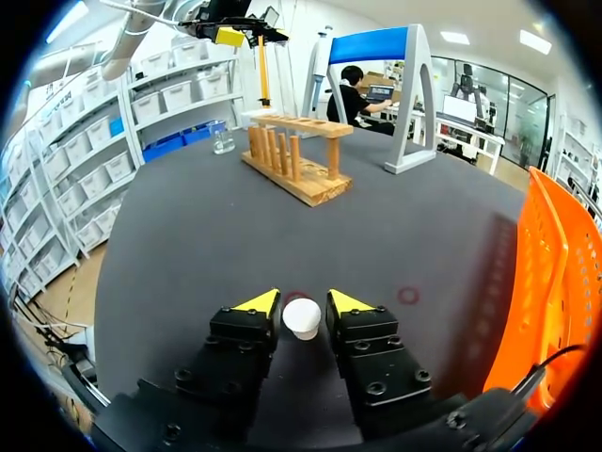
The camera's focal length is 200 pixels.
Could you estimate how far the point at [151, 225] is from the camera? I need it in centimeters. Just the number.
23.0
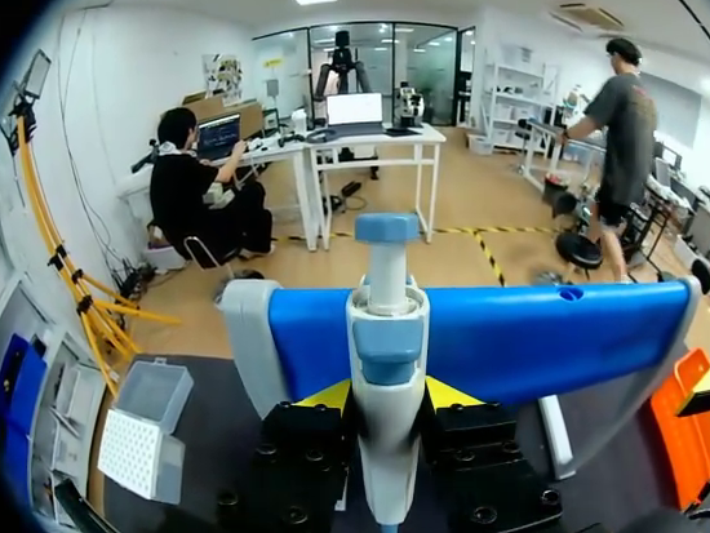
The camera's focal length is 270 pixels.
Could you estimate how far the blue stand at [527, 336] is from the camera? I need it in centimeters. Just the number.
9.8
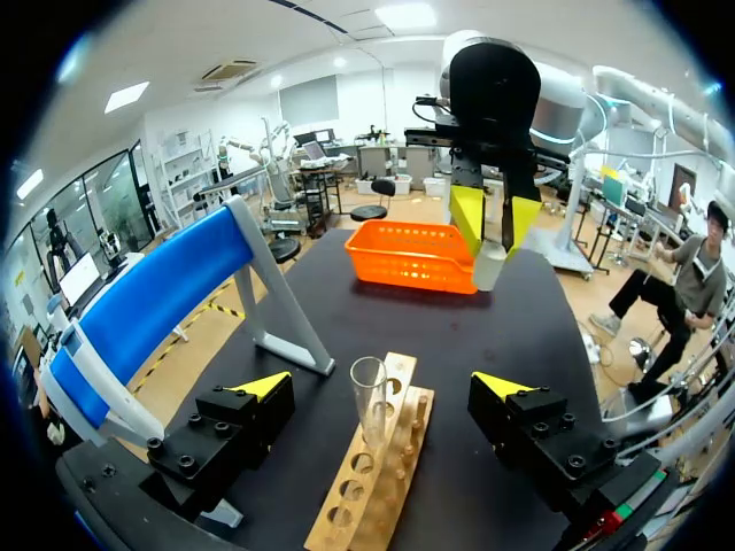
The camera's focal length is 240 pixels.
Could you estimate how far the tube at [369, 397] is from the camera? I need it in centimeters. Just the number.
13.7
